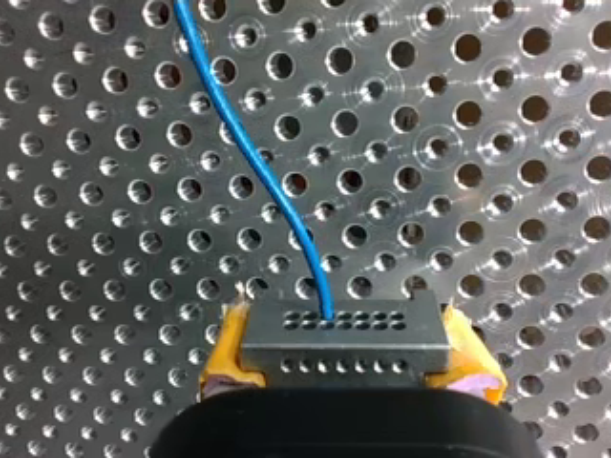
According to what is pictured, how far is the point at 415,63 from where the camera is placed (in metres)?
0.183

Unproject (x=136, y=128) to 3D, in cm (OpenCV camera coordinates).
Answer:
(-6.1, -3.6, 21.2)

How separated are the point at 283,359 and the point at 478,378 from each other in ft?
0.134

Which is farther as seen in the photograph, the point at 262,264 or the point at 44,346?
the point at 44,346

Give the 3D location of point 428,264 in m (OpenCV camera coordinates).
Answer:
(0.044, 0.013, 0.203)

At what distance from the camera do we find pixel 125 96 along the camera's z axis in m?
0.209

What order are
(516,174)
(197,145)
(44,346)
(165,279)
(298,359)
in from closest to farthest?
(298,359) → (516,174) → (197,145) → (165,279) → (44,346)

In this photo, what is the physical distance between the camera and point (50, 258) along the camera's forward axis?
23.9cm

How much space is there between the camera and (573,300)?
194mm

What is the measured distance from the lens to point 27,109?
22.0 cm

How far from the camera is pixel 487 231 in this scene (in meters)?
0.194

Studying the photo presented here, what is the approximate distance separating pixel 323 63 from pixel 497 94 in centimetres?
5.6

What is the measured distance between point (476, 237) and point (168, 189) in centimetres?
11.3

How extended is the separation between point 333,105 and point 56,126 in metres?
0.104

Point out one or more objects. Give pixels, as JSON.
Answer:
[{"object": "connector", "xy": [346, 342]}, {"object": "blue cable", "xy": [254, 163]}]

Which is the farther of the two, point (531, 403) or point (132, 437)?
point (132, 437)

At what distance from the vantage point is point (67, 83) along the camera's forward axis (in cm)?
21.6

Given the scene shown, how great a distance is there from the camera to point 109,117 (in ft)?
0.700
